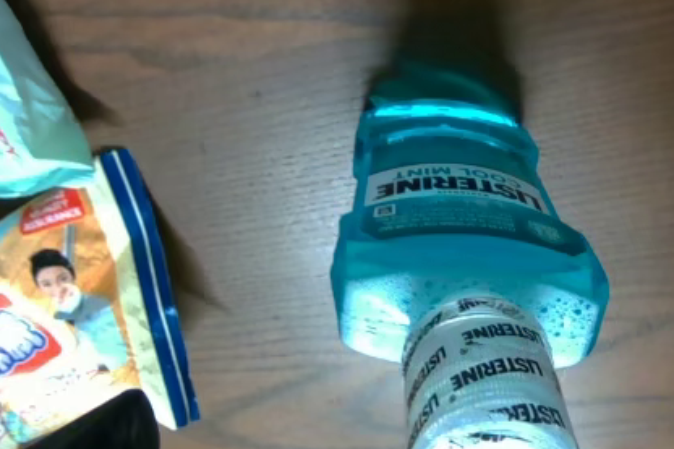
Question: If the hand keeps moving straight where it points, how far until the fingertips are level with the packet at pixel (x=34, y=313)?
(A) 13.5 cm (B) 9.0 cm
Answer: (A) 13.5 cm

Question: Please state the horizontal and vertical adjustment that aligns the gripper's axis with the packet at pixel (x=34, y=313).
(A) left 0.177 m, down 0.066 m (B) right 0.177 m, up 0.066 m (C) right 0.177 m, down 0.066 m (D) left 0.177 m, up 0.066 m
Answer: (A) left 0.177 m, down 0.066 m

